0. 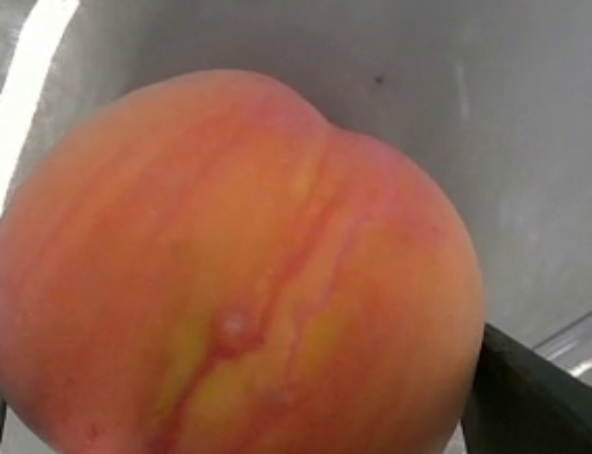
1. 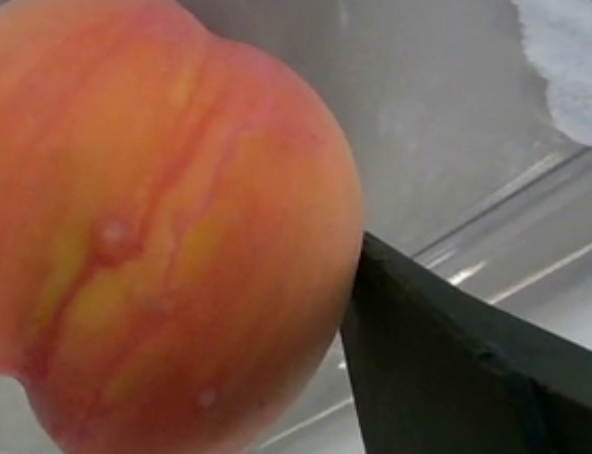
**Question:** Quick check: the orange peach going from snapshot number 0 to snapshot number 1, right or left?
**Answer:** left

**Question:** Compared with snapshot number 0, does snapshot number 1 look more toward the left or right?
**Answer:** right

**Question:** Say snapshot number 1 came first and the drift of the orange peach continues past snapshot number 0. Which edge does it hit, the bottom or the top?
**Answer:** the bottom

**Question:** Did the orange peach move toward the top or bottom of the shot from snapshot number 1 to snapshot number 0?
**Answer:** bottom

